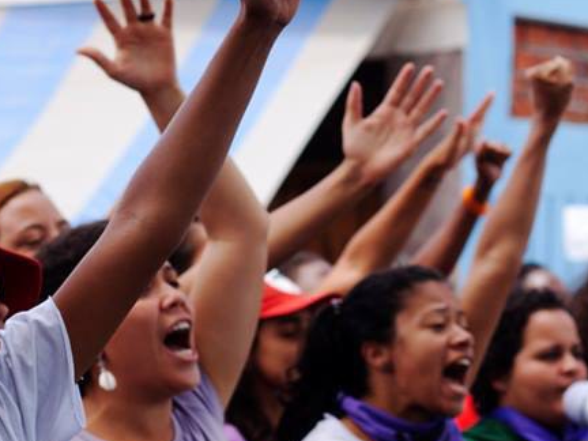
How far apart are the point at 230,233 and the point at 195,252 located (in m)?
0.55

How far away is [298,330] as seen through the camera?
382cm

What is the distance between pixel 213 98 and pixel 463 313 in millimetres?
1283

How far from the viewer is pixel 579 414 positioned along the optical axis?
372 cm

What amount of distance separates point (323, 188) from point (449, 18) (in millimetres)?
3697

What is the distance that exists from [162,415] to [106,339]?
0.58 m

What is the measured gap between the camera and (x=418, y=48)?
7.42m

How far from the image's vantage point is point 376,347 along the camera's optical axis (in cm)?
349

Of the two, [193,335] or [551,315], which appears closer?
[193,335]

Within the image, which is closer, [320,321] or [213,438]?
[213,438]

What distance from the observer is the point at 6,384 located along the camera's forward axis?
2227 millimetres

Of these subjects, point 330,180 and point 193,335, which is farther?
point 330,180

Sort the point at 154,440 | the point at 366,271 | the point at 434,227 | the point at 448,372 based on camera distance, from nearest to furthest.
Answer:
the point at 154,440, the point at 448,372, the point at 366,271, the point at 434,227

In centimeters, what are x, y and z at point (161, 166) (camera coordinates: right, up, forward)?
(-19, 8, 240)

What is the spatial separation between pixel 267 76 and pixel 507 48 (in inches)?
43.2

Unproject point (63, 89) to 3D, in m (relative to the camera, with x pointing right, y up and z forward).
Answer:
(-1.01, 0.57, 7.40)

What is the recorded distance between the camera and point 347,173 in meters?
3.76

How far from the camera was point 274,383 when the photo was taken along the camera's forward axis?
381 cm

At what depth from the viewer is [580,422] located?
12.3 feet

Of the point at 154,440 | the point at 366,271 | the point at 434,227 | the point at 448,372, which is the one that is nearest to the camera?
the point at 154,440

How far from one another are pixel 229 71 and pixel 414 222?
1.75 meters

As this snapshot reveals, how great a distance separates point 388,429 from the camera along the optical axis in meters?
3.36

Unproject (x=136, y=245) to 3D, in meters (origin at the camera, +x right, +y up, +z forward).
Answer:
(-0.22, -0.03, 2.34)
